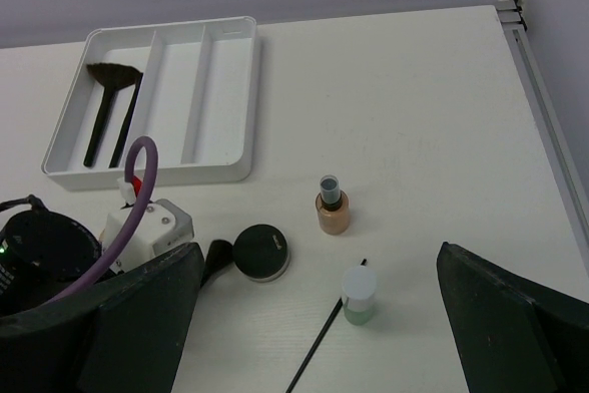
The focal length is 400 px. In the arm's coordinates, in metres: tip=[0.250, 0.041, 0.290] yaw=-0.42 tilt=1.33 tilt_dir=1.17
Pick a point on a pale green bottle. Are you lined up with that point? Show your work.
Pale green bottle: at (359, 296)
Where the gripper would land if lowered straight down: (343, 344)
Error right in the picture ≈ 0.017 m
Error up in the picture ≈ 0.024 m
Picture right, in the arm's axes = (cos(yaw), sin(yaw)) = (cos(-0.42), sin(-0.42)) = (0.913, -0.408)
Picture up, in the arm's axes = (-sin(yaw), cos(yaw)) = (0.408, 0.913)
Move = error right · picture right + error up · picture up = 0.017 · (0.913, -0.408) + 0.024 · (0.408, 0.913) = (0.025, 0.015) m
New position = tip + move = (0.250, 0.041) + (0.025, 0.015) = (0.275, 0.056) m
Length of the move = √(0.025² + 0.015²) = 0.029 m
Lined up (within 0.02 m)? 0.029 ≥ 0.02, so no
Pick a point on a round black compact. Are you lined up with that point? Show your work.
Round black compact: at (260, 251)
Where the gripper would land if lowered straight down: (343, 344)
Error right in the picture ≈ -0.089 m
Error up in the picture ≈ 0.097 m
Picture right, in the arm's axes = (cos(yaw), sin(yaw)) = (cos(-0.42), sin(-0.42)) = (0.913, -0.408)
Picture up, in the arm's axes = (-sin(yaw), cos(yaw)) = (0.408, 0.913)
Move = error right · picture right + error up · picture up = -0.089 · (0.913, -0.408) + 0.097 · (0.408, 0.913) = (-0.042, 0.125) m
New position = tip + move = (0.250, 0.041) + (-0.042, 0.125) = (0.208, 0.166) m
Length of the move = √((-0.042)² + 0.125²) = 0.132 m
Lined up (within 0.02 m)? 0.132 ≥ 0.02, so no
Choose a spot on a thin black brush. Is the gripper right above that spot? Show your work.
Thin black brush: at (322, 335)
Where the gripper would land if lowered straight down: (343, 344)
Error right in the picture ≈ -0.022 m
Error up in the picture ≈ 0.009 m
Picture right, in the arm's axes = (cos(yaw), sin(yaw)) = (cos(-0.42), sin(-0.42)) = (0.913, -0.408)
Picture up, in the arm's axes = (-sin(yaw), cos(yaw)) = (0.408, 0.913)
Move = error right · picture right + error up · picture up = -0.022 · (0.913, -0.408) + 0.009 · (0.408, 0.913) = (-0.016, 0.017) m
New position = tip + move = (0.250, 0.041) + (-0.016, 0.017) = (0.234, 0.058) m
Length of the move = √((-0.016)² + 0.017²) = 0.023 m
Lined up (within 0.02 m)? 0.023 ≥ 0.02, so no
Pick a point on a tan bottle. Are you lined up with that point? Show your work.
Tan bottle: at (333, 212)
Where the gripper would land if lowered straight down: (343, 344)
Error right in the picture ≈ -0.007 m
Error up in the picture ≈ 0.128 m
Picture right, in the arm's axes = (cos(yaw), sin(yaw)) = (cos(-0.42), sin(-0.42)) = (0.913, -0.408)
Picture up, in the arm's axes = (-sin(yaw), cos(yaw)) = (0.408, 0.913)
Move = error right · picture right + error up · picture up = -0.007 · (0.913, -0.408) + 0.128 · (0.408, 0.913) = (0.046, 0.120) m
New position = tip + move = (0.250, 0.041) + (0.046, 0.120) = (0.296, 0.161) m
Length of the move = √(0.046² + 0.120²) = 0.129 m
Lined up (within 0.02 m)? 0.129 ≥ 0.02, so no
